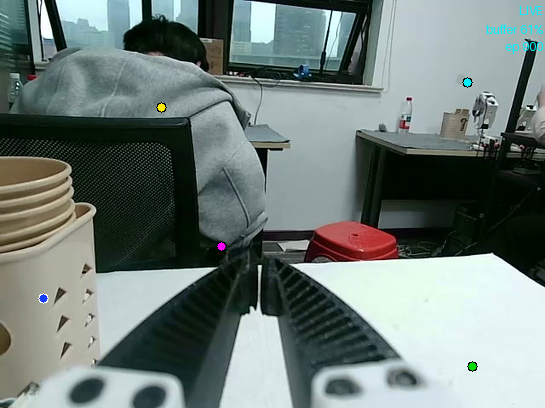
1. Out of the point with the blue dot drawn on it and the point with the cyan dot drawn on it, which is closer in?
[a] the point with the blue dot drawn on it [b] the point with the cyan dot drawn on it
a
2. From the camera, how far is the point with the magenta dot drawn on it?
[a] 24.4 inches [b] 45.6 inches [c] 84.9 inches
a
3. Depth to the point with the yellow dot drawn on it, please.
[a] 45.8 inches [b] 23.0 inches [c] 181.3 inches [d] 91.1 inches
b
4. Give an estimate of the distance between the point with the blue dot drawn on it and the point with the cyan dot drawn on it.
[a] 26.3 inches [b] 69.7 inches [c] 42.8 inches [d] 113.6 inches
b
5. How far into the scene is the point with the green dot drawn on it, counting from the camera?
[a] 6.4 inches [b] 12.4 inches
b
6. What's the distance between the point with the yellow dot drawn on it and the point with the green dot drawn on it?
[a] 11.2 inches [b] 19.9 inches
b
